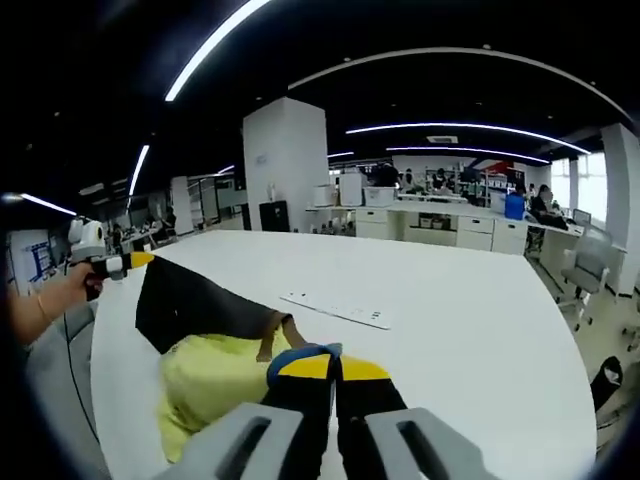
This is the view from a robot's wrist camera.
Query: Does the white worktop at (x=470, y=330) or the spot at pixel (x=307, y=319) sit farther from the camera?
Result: The spot at pixel (x=307, y=319).
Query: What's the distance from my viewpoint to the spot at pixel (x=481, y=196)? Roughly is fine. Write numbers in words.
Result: Three hundred eighty-five centimetres.
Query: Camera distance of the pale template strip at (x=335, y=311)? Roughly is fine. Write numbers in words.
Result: Forty-five centimetres.
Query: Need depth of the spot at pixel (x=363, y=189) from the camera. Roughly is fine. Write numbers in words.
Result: Two hundred thirty-two centimetres.
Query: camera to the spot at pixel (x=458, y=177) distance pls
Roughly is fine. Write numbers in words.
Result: Four hundred forty-one centimetres.
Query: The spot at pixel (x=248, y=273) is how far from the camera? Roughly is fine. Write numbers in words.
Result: Seventy centimetres.
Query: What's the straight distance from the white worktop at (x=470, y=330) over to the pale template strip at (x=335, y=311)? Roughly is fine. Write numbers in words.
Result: Twenty-nine centimetres.
